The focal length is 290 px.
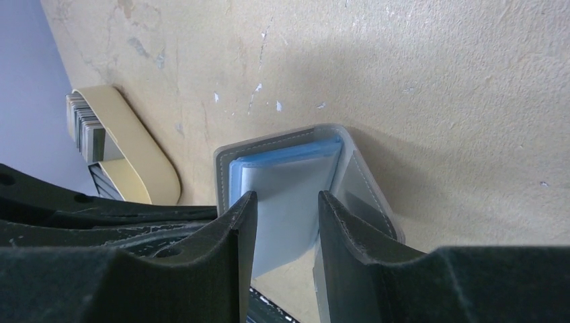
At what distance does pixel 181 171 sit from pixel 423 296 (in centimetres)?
34.1

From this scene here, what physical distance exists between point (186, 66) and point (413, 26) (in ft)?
0.646

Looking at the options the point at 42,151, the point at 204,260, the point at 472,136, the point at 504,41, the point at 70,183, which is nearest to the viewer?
the point at 204,260

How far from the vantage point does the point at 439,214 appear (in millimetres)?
161

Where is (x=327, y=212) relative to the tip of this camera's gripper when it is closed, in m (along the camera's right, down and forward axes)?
(0.016, 0.003, -0.035)

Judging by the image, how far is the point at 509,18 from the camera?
4.41 inches

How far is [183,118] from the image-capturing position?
29.8 cm

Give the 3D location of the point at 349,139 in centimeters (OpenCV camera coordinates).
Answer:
(3.2, -1.5, 15.9)

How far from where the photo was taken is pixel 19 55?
18.55 inches

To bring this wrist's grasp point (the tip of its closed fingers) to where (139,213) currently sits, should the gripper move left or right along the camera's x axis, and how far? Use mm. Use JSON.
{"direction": "left", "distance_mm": 78}

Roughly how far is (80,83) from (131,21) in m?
0.251

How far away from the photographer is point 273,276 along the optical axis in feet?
1.000

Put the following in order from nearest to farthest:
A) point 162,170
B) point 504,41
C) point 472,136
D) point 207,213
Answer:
point 504,41 → point 472,136 → point 207,213 → point 162,170

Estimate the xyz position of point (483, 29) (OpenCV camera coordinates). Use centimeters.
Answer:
(7.9, -5.6, 11.8)

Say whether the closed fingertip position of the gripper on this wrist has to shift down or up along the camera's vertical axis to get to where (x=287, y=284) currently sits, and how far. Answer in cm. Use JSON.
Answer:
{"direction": "down", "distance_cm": 10.4}

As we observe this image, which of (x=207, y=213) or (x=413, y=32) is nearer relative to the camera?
(x=413, y=32)

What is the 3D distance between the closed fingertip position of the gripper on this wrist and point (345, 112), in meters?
0.064

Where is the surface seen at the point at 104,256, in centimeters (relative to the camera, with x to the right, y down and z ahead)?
(-2.1, 1.0, 3.3)

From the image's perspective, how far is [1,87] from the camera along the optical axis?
46.8cm

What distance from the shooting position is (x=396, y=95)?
151 millimetres

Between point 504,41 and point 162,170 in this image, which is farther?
point 162,170

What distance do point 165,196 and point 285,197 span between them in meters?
0.236

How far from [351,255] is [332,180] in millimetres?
94

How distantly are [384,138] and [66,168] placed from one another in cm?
65.1

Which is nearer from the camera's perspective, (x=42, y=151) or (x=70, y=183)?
(x=42, y=151)

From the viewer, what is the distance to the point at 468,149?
13.9 centimetres

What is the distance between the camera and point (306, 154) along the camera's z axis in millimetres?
146
